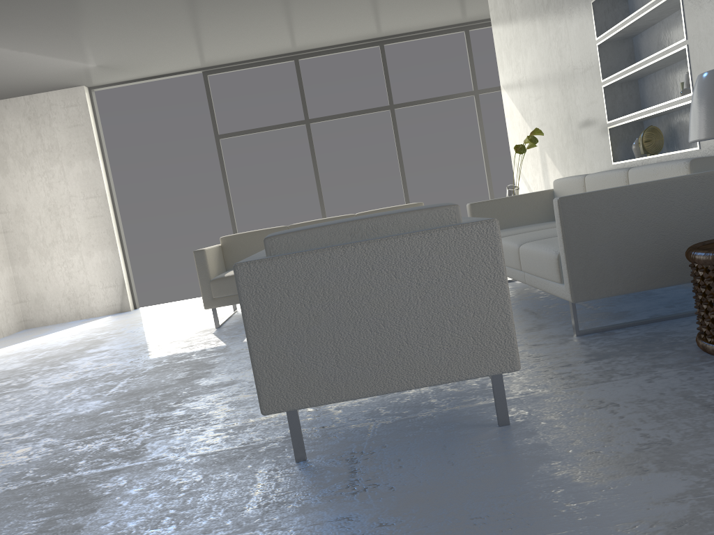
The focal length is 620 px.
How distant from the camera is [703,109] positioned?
1981mm

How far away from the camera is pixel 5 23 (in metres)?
4.63

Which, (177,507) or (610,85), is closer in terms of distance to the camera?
(177,507)

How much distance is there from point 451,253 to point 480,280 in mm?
111

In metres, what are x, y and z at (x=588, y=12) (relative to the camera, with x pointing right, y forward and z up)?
(1.42, 3.79, 1.56)

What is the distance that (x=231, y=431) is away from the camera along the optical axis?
2147 millimetres

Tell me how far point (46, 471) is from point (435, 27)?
19.9 feet

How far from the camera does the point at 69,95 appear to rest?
263 inches

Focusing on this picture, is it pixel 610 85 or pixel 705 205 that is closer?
pixel 705 205

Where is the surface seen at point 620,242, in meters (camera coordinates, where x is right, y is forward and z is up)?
(1.07, 2.52, 0.10)

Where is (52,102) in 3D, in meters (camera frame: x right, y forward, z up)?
(-3.29, 6.68, 1.78)

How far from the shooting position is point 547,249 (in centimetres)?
273

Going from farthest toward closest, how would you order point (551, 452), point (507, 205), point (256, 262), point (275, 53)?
1. point (275, 53)
2. point (507, 205)
3. point (256, 262)
4. point (551, 452)

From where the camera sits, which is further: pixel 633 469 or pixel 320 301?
pixel 320 301

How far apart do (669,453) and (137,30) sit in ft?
17.2

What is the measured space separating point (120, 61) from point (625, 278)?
17.4 feet

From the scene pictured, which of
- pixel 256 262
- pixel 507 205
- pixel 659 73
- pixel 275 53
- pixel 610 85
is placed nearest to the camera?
pixel 256 262

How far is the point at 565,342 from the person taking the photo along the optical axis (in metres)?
2.54

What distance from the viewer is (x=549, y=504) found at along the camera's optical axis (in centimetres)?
131

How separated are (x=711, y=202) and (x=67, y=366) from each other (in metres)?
3.76

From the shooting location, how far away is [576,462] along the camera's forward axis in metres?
1.48

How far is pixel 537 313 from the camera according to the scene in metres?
3.19

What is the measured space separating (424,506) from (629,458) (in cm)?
50
